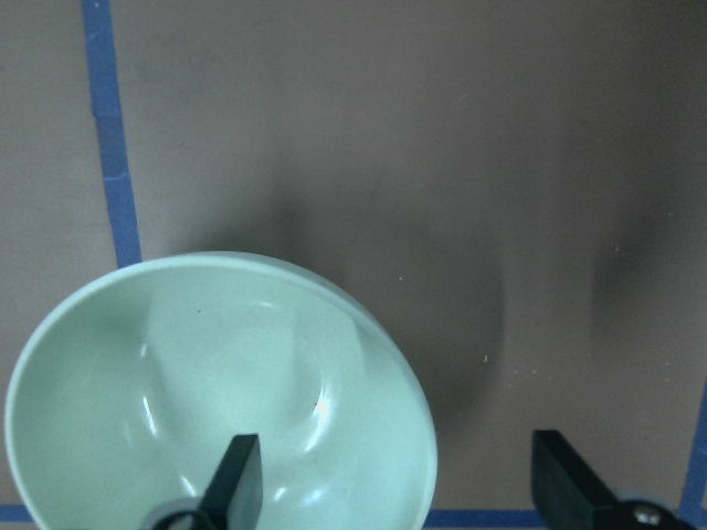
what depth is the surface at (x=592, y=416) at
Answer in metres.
Its depth is about 0.212 metres.

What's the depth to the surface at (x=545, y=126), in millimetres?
Looks like 180 millimetres.

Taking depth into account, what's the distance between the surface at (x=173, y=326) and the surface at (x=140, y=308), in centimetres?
My estimate is 1.7 centimetres.

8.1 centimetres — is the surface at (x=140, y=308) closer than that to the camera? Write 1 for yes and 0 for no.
0

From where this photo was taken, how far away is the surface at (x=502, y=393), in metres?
0.210 metres, roughly.

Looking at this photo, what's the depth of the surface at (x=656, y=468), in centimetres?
It's about 21.9 centimetres away.

